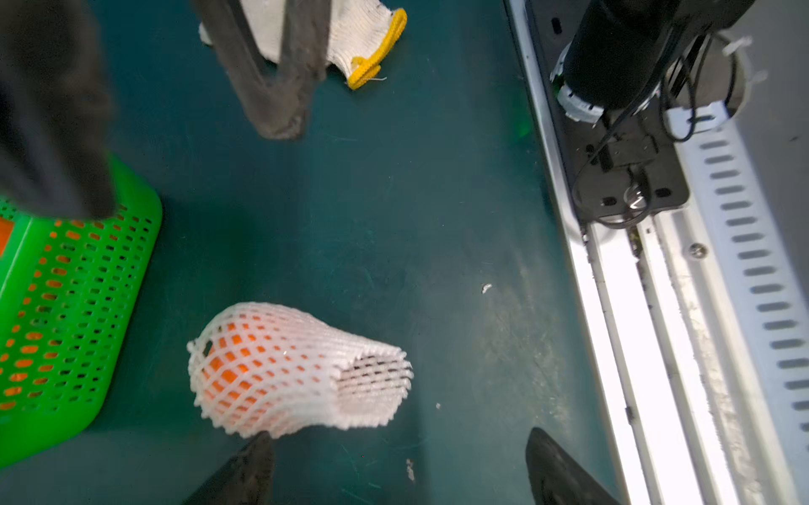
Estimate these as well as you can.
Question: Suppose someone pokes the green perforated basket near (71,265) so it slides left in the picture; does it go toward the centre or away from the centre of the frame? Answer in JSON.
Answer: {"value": "away from the centre"}

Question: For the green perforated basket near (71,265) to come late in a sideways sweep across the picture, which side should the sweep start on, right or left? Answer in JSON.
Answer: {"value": "right"}

